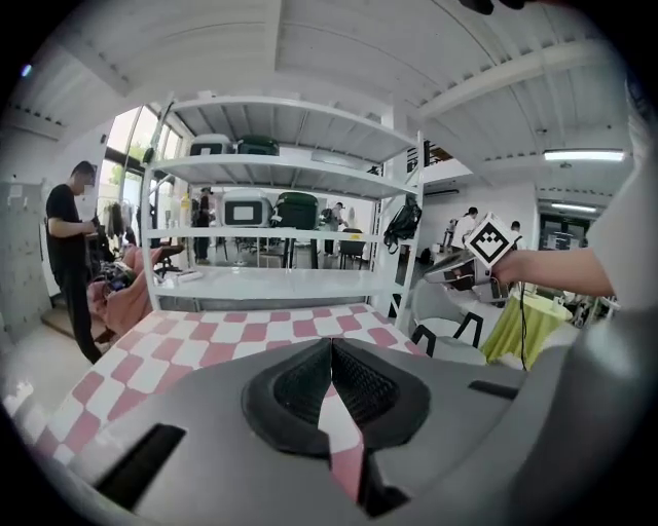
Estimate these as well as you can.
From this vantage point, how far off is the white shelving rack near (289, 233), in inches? 35 in
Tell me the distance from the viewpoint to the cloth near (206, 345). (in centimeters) 29 cm
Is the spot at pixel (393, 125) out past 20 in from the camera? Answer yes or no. Yes
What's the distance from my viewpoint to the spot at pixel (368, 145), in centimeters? 119 cm
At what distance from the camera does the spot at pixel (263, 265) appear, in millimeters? 2129 mm
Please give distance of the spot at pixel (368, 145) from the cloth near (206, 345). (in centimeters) 167 cm
